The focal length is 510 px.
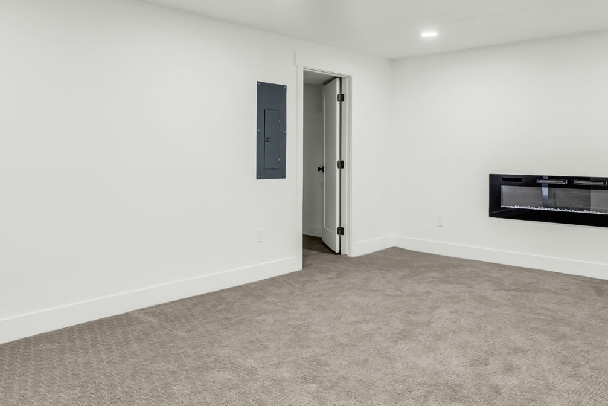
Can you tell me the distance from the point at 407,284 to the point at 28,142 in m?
3.51

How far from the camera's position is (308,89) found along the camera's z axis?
7495 millimetres

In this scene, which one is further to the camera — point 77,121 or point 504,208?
point 504,208

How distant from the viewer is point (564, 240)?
5608mm

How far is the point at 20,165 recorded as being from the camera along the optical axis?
3.34 m

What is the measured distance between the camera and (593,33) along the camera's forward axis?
524 centimetres

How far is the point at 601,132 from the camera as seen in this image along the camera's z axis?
5293 millimetres

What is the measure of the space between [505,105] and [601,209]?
4.69 feet

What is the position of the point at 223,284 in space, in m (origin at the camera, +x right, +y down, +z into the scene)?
(-0.76, 0.73, 4.76)

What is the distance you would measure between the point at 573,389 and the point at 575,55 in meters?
3.71

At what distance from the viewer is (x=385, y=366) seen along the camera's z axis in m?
3.18

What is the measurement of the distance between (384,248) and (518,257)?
5.17ft

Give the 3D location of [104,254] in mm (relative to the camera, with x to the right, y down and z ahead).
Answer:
(-1532, 377, 3859)

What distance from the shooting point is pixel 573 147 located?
17.9ft

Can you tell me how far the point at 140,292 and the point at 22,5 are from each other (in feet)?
7.53

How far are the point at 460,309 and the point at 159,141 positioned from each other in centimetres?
280

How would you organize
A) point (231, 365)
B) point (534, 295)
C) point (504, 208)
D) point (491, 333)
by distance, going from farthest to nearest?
point (504, 208)
point (534, 295)
point (491, 333)
point (231, 365)

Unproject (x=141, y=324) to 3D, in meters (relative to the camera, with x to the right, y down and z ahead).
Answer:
(-1.20, 0.87, 3.79)

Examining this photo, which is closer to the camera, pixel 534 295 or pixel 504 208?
pixel 534 295

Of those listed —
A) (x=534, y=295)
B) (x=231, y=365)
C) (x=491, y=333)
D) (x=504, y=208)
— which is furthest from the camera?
(x=504, y=208)

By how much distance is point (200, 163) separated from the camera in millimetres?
4499

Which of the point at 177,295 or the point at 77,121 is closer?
the point at 77,121

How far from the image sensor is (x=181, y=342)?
346cm
